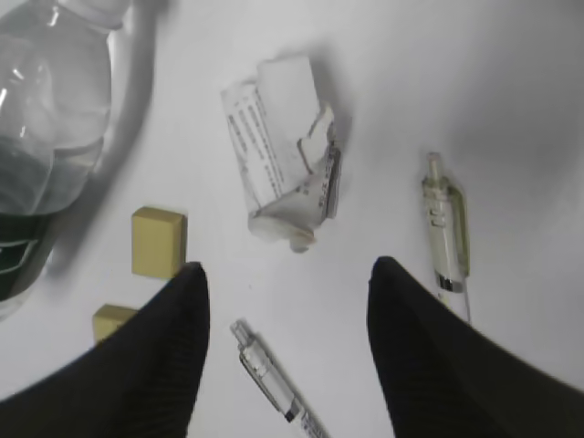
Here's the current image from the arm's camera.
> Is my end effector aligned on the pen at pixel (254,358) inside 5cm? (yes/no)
No
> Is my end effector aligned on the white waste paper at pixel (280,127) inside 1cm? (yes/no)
No
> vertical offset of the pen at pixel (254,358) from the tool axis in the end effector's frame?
9.7cm down
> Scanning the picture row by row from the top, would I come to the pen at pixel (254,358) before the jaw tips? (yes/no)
No
